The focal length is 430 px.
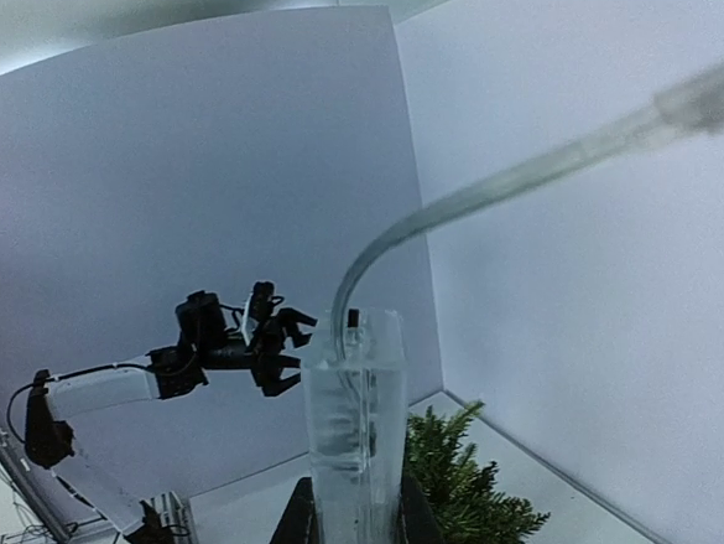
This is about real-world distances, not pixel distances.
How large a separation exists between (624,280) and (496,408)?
0.496 metres

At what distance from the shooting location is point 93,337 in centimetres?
68.9

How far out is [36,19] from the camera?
29.03 inches

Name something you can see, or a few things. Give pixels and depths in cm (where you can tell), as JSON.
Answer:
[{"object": "box", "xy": [357, 439], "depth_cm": 7.3}, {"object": "wire", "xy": [495, 186]}]

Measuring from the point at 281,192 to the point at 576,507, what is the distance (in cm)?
83.5

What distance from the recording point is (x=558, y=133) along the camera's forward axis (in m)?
0.570

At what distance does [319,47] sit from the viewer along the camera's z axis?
76.6cm

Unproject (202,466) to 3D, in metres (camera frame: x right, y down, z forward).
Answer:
(-0.363, 0.440, 0.852)

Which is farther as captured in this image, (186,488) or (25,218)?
(186,488)

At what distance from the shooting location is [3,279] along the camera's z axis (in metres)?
0.583

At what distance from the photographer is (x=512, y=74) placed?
0.607 metres

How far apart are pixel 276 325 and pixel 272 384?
0.092 meters

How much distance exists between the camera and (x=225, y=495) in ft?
2.801

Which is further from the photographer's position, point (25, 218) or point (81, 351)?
point (81, 351)

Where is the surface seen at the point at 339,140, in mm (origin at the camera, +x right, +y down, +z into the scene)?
(-45, -265, 833)

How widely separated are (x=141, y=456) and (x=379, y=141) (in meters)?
0.855

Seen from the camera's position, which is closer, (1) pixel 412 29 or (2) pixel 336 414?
(2) pixel 336 414

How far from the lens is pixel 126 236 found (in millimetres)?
686
